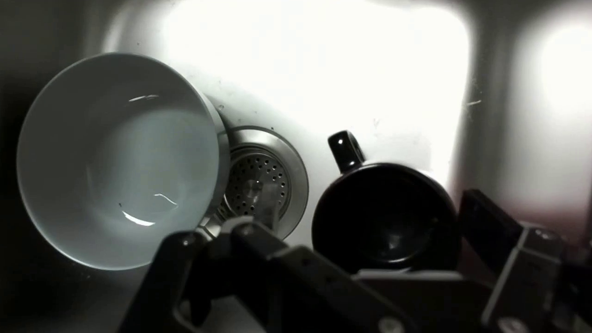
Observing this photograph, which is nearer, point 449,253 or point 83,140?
point 449,253

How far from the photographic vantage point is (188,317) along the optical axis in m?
0.083

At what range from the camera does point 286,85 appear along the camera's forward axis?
1.068 ft

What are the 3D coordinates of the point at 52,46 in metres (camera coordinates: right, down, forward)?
(-0.235, -0.115, 0.325)

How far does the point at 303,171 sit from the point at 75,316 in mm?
259

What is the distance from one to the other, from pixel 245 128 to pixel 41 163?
180 millimetres

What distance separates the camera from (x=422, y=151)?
30.1cm

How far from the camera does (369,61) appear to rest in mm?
310

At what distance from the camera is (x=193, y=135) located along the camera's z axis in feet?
1.114

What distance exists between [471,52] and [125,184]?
0.351 metres

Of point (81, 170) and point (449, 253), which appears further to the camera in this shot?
point (81, 170)

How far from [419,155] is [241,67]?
7.40 inches

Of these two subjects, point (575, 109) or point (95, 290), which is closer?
point (575, 109)

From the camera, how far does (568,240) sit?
0.273 metres

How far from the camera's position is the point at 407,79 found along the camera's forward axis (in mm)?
304

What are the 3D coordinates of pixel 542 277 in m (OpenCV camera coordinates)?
(0.062, 0.028, 0.087)

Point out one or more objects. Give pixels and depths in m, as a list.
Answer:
- brown mug (386, 217): 0.210 m

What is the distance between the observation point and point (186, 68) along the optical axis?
344 millimetres
